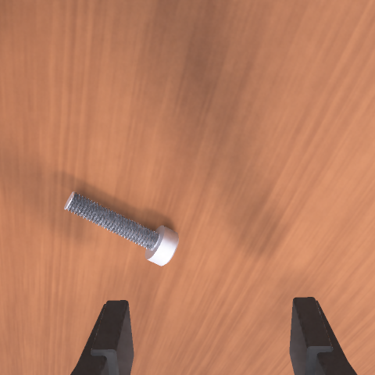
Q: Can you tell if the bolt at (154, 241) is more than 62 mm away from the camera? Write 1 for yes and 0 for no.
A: 1
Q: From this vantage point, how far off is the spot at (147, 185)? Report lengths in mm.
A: 130 mm.
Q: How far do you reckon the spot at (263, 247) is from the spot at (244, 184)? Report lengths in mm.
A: roughly 28 mm
